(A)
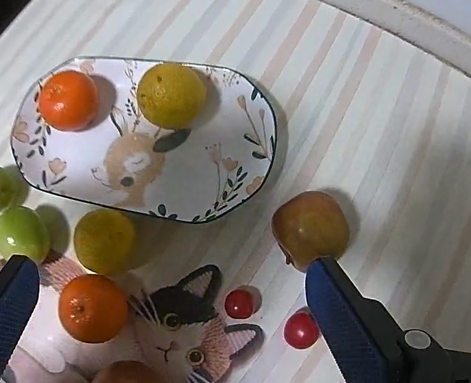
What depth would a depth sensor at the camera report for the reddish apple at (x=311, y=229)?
About 292mm

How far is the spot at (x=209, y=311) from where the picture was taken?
About 333mm

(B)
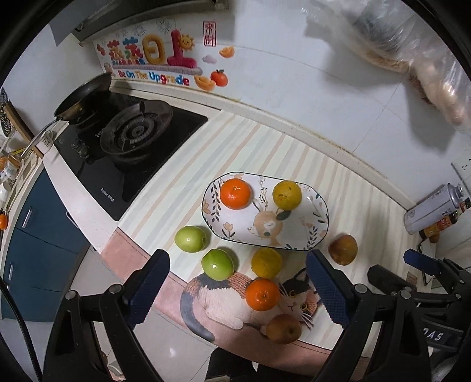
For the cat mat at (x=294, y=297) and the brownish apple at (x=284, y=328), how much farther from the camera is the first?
About 74mm

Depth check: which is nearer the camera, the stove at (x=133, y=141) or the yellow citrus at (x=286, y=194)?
The yellow citrus

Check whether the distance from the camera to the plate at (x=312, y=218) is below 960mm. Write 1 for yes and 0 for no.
1

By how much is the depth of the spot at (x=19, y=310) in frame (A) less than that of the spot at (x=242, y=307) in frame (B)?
216mm

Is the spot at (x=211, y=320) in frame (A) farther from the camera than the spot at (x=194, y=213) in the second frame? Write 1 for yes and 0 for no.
0

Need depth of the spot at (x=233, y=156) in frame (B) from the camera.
About 464mm

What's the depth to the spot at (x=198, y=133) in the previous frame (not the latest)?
About 370mm

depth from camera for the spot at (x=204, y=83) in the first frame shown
About 373mm

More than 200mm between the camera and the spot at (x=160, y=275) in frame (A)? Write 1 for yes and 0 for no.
1

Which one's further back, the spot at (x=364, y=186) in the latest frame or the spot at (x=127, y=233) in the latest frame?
The spot at (x=364, y=186) in the latest frame

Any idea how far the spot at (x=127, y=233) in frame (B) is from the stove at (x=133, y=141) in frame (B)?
About 269mm

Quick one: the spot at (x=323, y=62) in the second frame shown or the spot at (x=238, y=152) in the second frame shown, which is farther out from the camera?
The spot at (x=238, y=152) in the second frame shown

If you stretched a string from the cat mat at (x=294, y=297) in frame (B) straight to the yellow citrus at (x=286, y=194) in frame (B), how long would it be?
About 214mm

